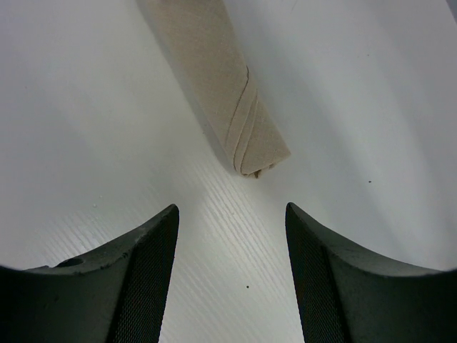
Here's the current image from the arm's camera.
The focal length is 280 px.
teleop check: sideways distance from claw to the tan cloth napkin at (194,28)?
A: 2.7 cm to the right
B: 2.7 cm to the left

B

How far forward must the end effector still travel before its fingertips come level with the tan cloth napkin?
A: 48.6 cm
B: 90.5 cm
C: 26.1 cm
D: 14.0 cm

D

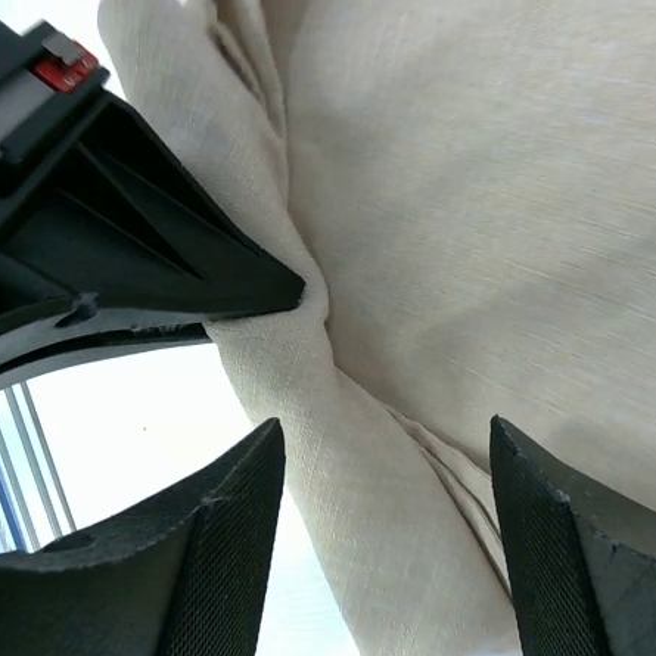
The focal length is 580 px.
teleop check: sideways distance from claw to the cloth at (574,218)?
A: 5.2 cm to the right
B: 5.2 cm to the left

A

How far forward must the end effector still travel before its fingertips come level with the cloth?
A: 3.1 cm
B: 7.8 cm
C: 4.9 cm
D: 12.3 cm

C

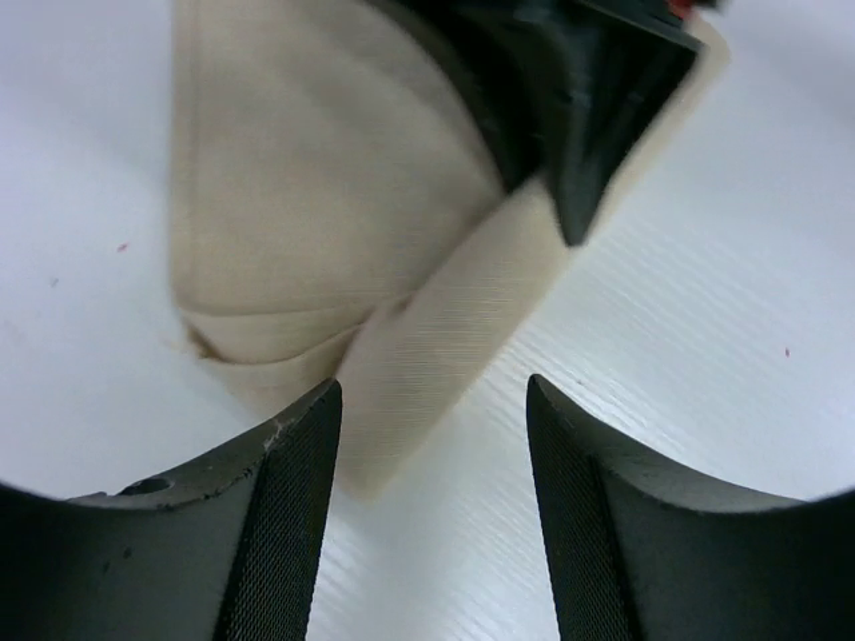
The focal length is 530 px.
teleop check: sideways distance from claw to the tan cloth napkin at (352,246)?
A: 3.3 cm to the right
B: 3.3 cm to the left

B

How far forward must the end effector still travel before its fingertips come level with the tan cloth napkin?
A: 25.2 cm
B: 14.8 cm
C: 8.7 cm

C

